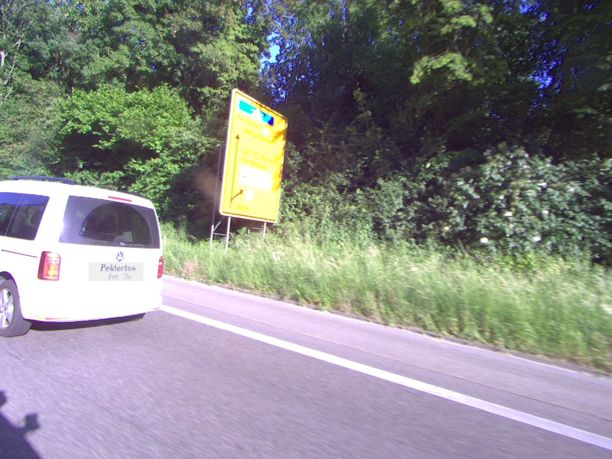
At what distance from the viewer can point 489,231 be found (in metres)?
10.9

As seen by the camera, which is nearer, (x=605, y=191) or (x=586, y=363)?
(x=586, y=363)

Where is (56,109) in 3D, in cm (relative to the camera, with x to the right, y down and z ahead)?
(-1251, -577, 1887)

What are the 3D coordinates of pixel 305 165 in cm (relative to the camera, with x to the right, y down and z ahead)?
(-2, -268, 1647)

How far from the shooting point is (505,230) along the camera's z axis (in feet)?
34.1

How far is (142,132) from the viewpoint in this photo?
1762 centimetres

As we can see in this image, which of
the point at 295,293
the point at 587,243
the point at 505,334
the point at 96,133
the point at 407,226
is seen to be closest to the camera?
the point at 505,334

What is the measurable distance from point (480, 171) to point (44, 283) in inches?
429

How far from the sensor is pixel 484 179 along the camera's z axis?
11.6 meters

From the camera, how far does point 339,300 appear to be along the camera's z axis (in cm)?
833

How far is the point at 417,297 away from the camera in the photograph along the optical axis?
815 cm

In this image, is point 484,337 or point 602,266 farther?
point 602,266

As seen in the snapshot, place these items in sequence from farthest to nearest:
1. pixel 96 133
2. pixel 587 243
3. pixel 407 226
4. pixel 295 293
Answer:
pixel 96 133, pixel 407 226, pixel 587 243, pixel 295 293

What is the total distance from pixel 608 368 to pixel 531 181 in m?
6.28

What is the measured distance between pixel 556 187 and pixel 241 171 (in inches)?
372

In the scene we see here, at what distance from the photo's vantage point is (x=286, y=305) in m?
8.82

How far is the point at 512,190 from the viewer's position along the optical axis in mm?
10998

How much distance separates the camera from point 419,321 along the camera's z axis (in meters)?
7.57

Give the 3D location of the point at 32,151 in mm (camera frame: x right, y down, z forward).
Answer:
(-16457, -4529, 22630)

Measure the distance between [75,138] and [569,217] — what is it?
75.5ft

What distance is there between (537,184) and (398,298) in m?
5.75

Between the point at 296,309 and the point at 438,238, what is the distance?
20.3 ft

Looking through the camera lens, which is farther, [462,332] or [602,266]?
[602,266]
